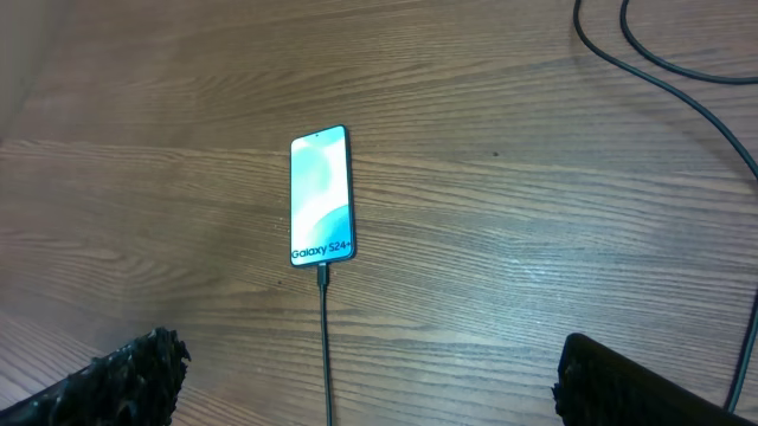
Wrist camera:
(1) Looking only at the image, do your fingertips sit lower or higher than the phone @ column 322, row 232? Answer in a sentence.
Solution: In the image, the fingertips appear lower than the phone @ column 322, row 232.
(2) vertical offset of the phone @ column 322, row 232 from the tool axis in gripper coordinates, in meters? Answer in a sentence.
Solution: The gripper's vertical error to the phone @ column 322, row 232, expressed in its own frame, is 0.119 meters down.
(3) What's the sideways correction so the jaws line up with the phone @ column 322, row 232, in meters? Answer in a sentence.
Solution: The arm's lateral step to align the jaws with the phone @ column 322, row 232 is 0.058 meters to the left.
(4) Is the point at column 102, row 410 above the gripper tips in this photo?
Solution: No.
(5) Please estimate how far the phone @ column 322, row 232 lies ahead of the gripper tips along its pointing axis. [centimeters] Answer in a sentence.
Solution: The fingertips would draw level with the phone @ column 322, row 232 after a forward move of 29.1 centimeters.
